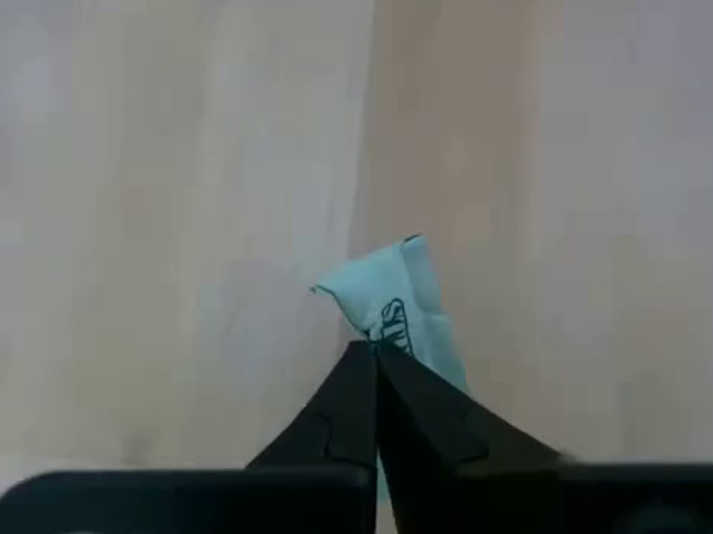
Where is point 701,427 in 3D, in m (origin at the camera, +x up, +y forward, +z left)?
(-0.043, 0.140, -0.093)

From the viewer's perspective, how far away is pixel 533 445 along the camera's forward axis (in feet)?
0.208

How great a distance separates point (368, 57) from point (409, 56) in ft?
0.042

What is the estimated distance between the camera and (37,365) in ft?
0.450

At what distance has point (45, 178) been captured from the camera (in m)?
0.146

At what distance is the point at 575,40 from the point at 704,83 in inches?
1.57

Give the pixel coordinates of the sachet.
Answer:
[398, 321]

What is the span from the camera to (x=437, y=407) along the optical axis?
74 millimetres

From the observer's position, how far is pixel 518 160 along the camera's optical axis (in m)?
0.151

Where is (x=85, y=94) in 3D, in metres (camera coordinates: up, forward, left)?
(0.055, 0.151, 0.086)

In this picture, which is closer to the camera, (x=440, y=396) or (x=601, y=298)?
(x=440, y=396)

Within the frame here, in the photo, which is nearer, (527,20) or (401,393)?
(401,393)

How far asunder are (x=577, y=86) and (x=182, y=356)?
14.2 centimetres

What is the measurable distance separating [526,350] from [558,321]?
0.041ft

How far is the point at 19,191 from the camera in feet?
0.477

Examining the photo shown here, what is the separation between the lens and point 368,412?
0.238 ft

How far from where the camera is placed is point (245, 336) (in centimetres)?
14.0
